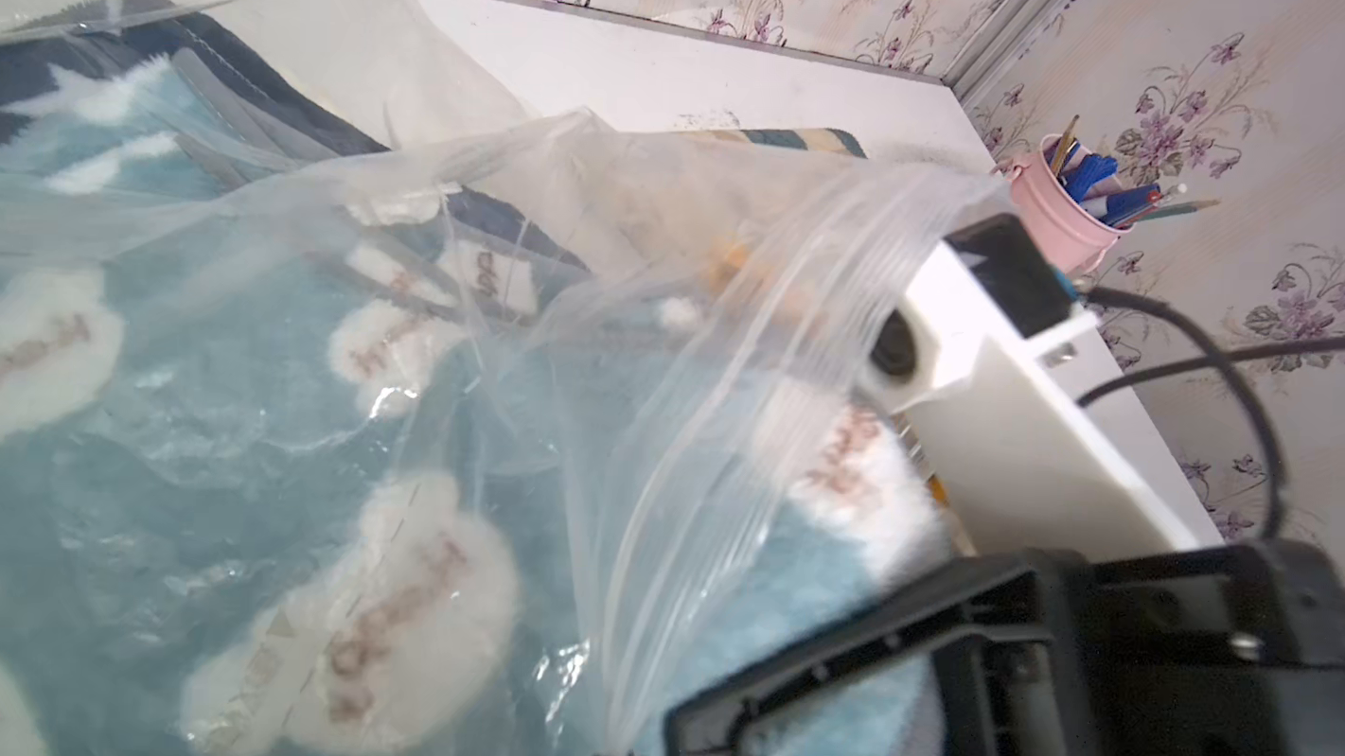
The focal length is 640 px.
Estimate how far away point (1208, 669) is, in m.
0.107
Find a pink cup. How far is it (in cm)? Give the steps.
Pixel: (1071, 238)
Endpoints: (1025, 156), (1096, 266)
Span in pixels = √((1096 - 1025)² + (266 - 156)²) = 131 px
Actual span ≈ 10.3 cm
Depth = focal length · actual span / span in pixels = 640 · 10.3 / 131 = 50.3 cm
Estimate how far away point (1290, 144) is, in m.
0.566
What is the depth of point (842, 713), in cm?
11.9
